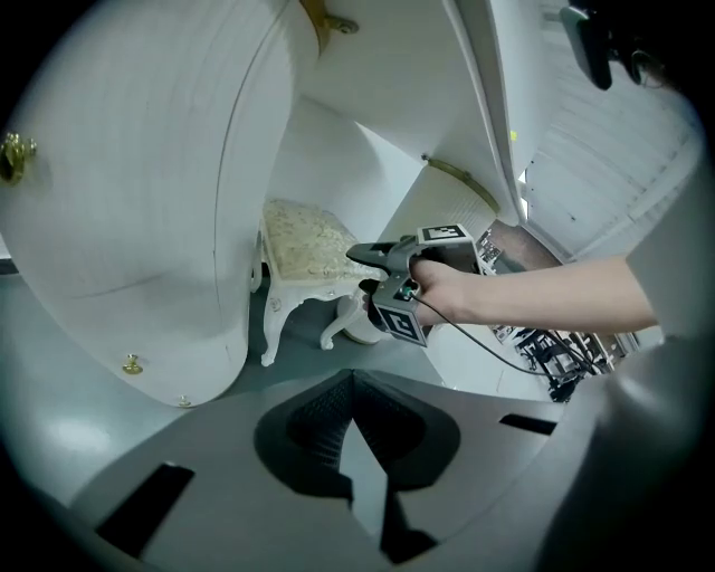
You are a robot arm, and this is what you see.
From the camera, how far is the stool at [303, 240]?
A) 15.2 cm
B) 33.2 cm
B
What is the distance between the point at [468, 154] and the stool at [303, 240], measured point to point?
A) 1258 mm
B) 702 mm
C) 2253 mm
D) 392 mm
D
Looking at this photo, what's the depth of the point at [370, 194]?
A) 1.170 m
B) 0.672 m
B
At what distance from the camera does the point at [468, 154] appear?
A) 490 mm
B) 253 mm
B
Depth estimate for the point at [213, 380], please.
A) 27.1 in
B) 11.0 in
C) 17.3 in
B
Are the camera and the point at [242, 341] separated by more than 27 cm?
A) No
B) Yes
B
